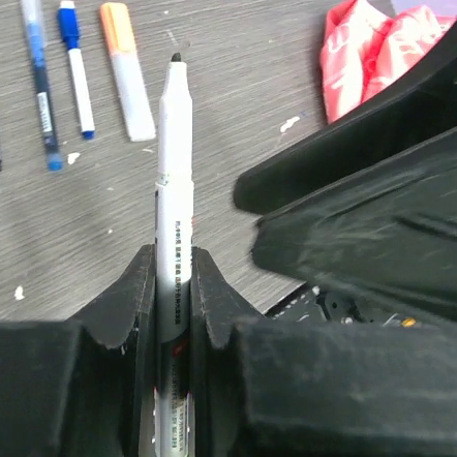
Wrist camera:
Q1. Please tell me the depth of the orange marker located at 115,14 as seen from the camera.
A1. approximately 32.8 centimetres

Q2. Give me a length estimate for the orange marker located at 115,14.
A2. approximately 11.5 centimetres

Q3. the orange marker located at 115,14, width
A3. approximately 2.2 centimetres

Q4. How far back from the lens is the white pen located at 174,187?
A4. approximately 10.1 centimetres

